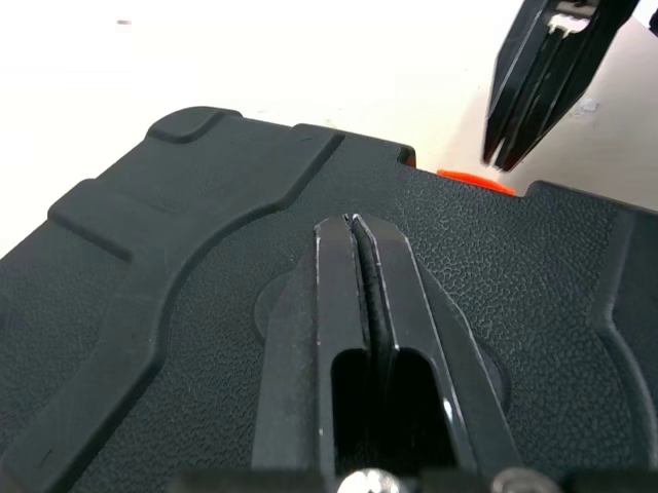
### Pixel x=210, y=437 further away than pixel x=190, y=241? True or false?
false

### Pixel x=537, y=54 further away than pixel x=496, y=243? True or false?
true

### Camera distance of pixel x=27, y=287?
5.9 inches

